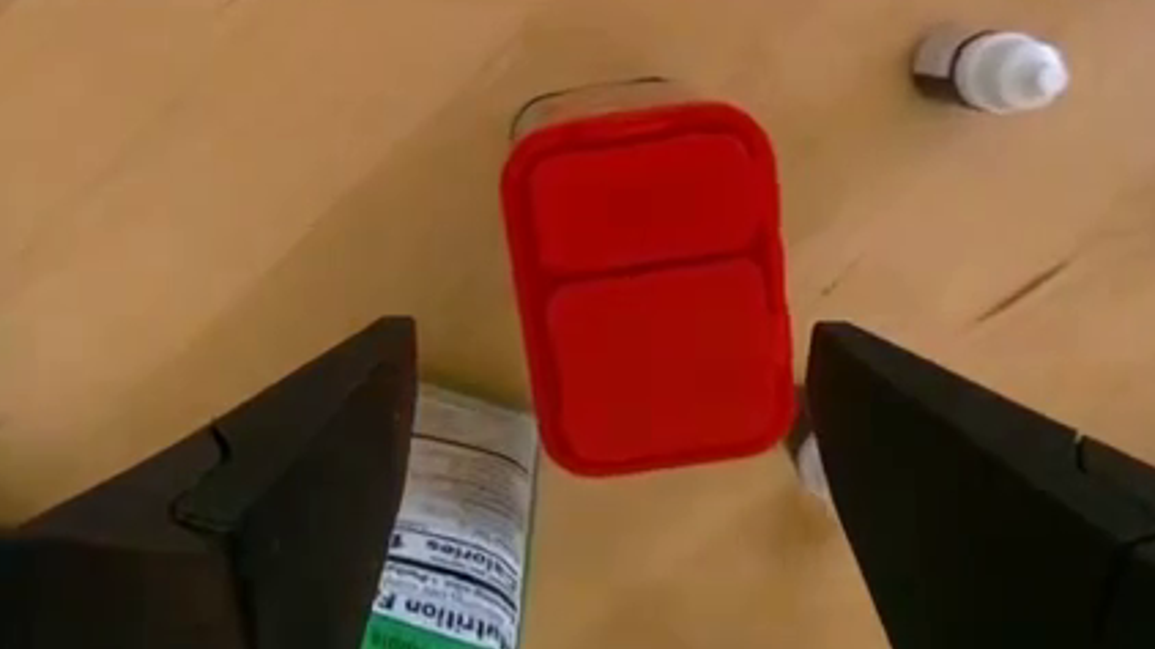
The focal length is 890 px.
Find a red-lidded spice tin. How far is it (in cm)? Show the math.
Position in the image: (650, 283)
Endpoints: (628, 110), (679, 465)
Size in pixels = √((679 − 628)² + (465 − 110)²) = 359 px
Actual size ≈ 6.6 cm
Depth = focal length × actual size / size in pixels = 890 × 6.6 / 359 = 16.4 cm
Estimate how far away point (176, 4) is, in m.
0.23
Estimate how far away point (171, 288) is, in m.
0.24
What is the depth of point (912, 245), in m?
0.24
